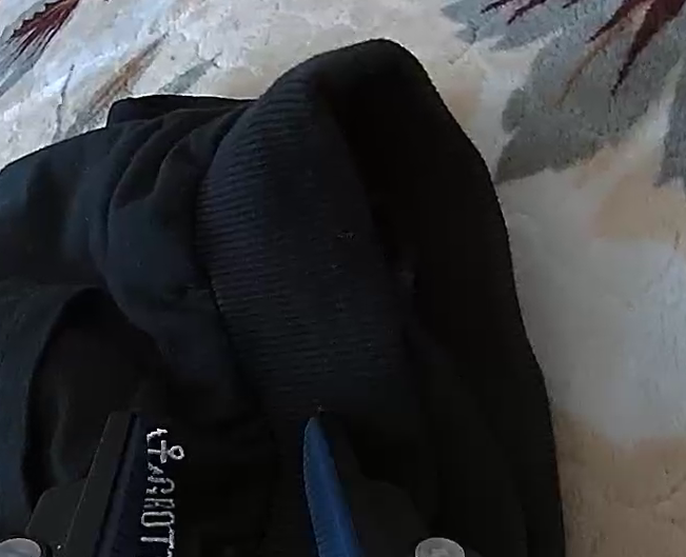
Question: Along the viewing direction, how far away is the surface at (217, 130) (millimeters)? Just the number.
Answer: 144

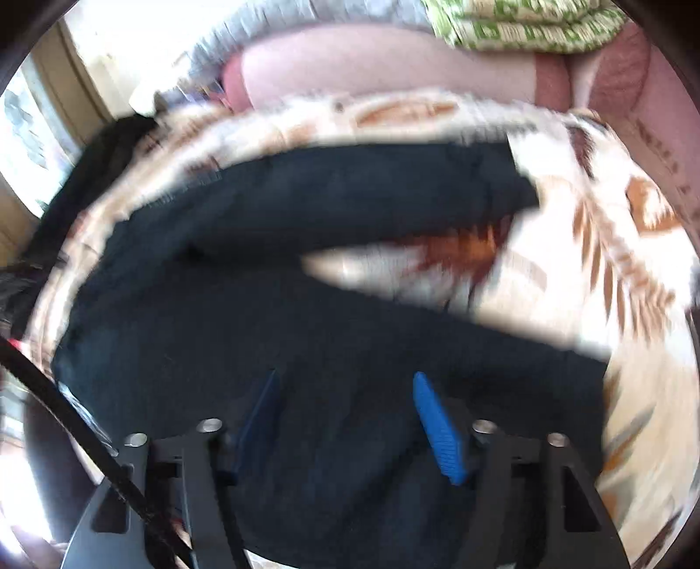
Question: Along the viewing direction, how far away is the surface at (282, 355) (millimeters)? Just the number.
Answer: 154

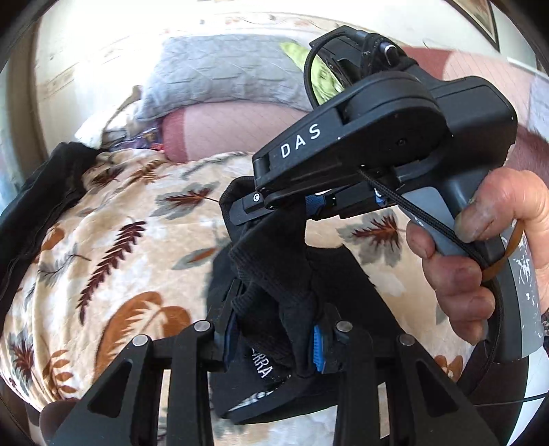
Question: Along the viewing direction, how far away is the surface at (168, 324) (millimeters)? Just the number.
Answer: 207

